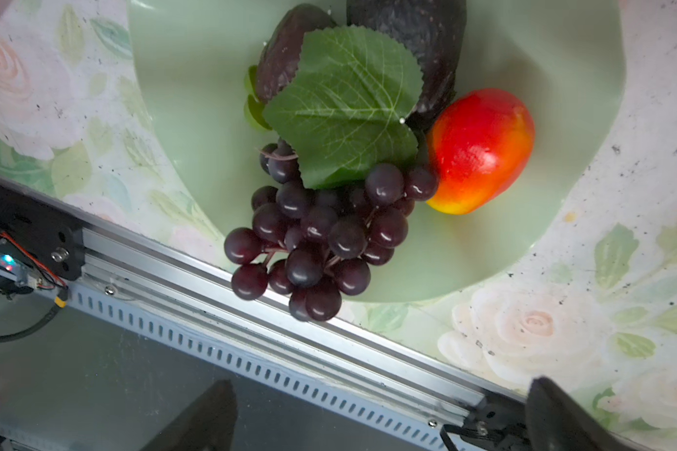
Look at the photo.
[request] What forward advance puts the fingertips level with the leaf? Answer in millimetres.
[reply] roughly 101 mm
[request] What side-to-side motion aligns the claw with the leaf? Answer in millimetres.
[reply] 14 mm left
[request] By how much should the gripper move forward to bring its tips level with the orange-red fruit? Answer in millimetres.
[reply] roughly 78 mm
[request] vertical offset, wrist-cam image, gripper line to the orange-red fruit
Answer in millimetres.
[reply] 45 mm up
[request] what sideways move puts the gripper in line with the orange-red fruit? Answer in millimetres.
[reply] 45 mm right
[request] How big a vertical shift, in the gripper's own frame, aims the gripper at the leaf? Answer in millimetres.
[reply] 60 mm up
